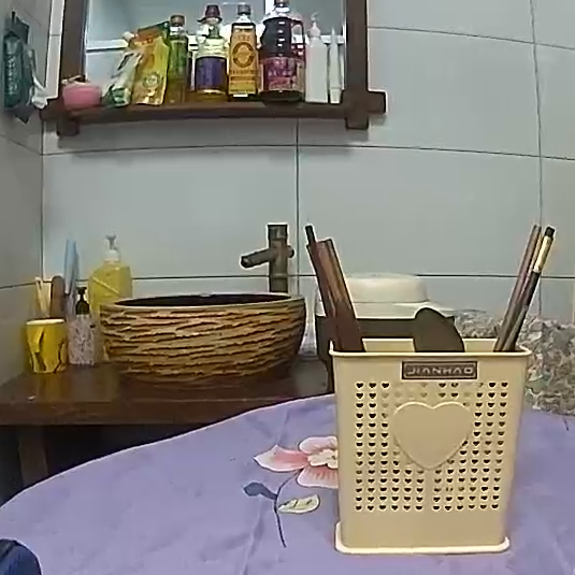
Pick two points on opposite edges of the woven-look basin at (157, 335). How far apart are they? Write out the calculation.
True size ≈ 13.6 cm
Edges: (202, 294), (204, 377)
Apparent size = √((204 − 202)² + (377 − 294)²) = 83 px
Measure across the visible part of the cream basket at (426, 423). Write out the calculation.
True size ≈ 13.0 cm
Edges: (339, 447), (517, 447)
Apparent size = 517 − 339 = 178 px
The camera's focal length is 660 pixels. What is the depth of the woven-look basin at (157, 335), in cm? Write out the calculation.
Depth = focal length × true size ÷ apparent size = 660 × 13.6 ÷ 83 = 108.1 cm
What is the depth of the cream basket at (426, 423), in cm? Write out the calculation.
Depth = focal length × true size ÷ apparent size = 660 × 13.0 ÷ 178 = 48.2 cm
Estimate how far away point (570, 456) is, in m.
0.670
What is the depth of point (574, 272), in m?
1.558
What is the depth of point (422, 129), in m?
1.476
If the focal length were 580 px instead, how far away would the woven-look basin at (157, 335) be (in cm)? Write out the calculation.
Depth = focal length × true size ÷ apparent size = 580 × 13.6 ÷ 83 = 95.0 cm
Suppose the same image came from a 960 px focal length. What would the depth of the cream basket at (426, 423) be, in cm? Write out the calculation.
Depth = focal length × true size ÷ apparent size = 960 × 13.0 ÷ 178 = 70.1 cm
